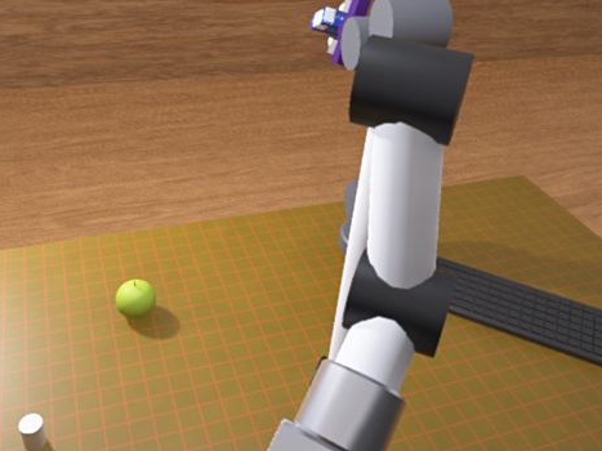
Input: Based on this photo, what's the distance between the keyboard at column 530, row 313 and the spot at pixel column 346, row 200?
Output: 0.369 m
Input: Based on this photo, what's the distance between the spot at pixel column 540, row 308 and the cylinder at column 32, row 432?
Output: 0.812 m
Input: Based on this photo, what's the distance between the spot at pixel column 261, row 322 and the spot at pixel column 551, row 324?
Output: 0.480 m
Input: Based on this photo, what's the distance between the spot at pixel column 175, row 259 and the spot at pixel column 92, row 429?
Output: 0.361 m
Input: Along the viewing direction, how far away is the cylinder at column 32, row 432?
Output: 0.760 m
